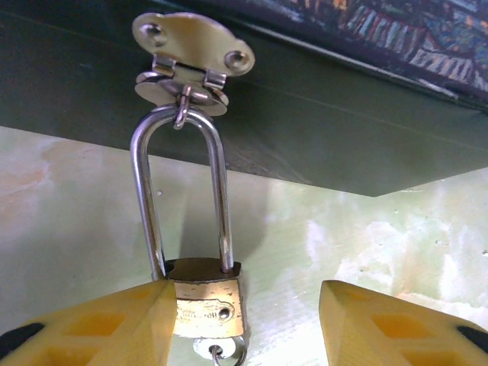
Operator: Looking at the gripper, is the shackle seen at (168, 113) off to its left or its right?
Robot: I'd say left.
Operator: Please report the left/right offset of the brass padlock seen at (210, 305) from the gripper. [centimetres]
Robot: 1.2 centimetres to the left, roughly.
